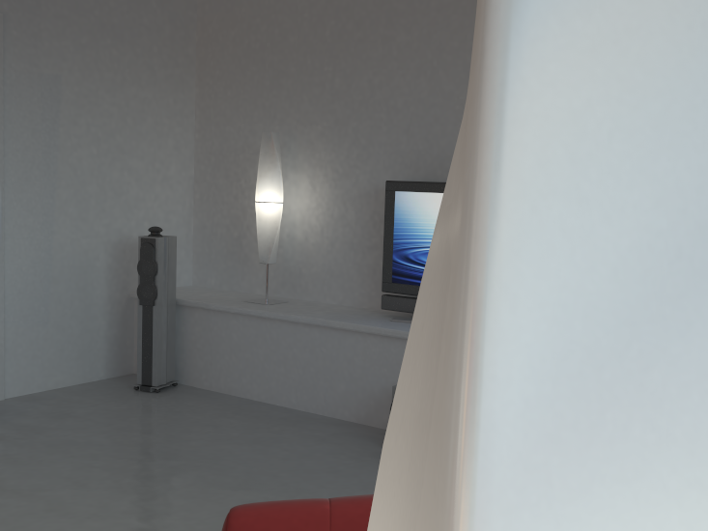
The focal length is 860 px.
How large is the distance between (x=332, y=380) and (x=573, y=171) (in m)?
5.40

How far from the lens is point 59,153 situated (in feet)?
20.0

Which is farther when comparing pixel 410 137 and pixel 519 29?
pixel 410 137

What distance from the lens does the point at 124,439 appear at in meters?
5.05

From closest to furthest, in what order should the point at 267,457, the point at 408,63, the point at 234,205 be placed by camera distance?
the point at 267,457 < the point at 408,63 < the point at 234,205

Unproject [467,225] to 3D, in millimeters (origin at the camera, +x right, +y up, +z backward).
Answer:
(39, 14, -294)

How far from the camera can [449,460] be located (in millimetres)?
287

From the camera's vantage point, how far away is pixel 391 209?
18.7 ft

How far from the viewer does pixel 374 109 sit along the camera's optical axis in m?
6.04

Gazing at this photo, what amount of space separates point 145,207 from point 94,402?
5.36ft

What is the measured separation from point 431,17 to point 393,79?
19.3 inches

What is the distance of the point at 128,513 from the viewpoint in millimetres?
3944

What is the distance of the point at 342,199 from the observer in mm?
6251

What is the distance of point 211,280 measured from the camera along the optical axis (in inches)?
279

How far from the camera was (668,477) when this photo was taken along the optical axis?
28 centimetres

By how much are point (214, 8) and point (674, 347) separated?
7.03 metres

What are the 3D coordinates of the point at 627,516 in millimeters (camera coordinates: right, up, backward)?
(90, -82, -277)

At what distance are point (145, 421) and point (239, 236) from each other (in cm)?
191

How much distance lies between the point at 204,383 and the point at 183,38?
2759 millimetres

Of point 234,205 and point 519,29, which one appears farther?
point 234,205

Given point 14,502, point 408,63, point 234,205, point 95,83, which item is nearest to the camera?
point 14,502

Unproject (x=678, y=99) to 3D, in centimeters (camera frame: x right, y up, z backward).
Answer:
(11, 6, -29)

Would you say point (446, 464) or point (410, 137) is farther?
point (410, 137)
